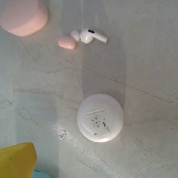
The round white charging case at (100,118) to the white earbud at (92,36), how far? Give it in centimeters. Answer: About 9.0 cm.
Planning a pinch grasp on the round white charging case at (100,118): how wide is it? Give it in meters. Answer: About 0.049 m.
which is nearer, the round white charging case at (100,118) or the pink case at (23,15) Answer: The round white charging case.
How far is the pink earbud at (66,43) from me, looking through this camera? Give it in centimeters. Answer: About 18.0 cm.
